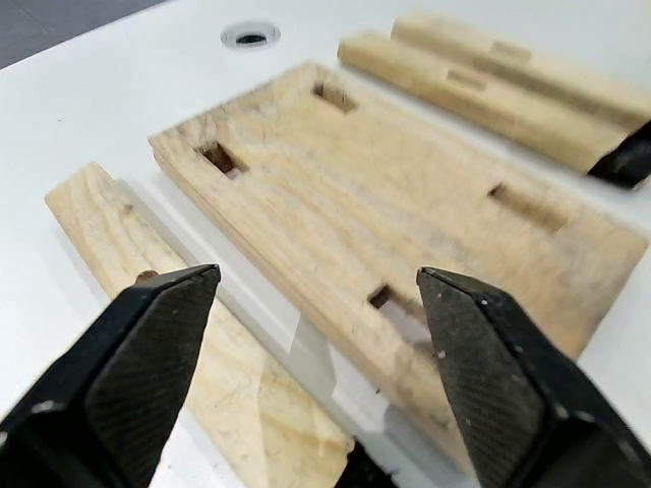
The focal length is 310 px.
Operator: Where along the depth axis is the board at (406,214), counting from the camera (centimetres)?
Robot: 17.5
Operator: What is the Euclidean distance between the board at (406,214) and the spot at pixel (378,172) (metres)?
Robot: 0.037
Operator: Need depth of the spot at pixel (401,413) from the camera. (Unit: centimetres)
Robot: 14.2
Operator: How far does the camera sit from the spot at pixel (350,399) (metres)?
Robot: 0.147
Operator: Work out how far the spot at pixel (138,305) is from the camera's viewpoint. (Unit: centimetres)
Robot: 6.4
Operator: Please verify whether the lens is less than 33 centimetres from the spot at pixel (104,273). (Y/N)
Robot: Y.
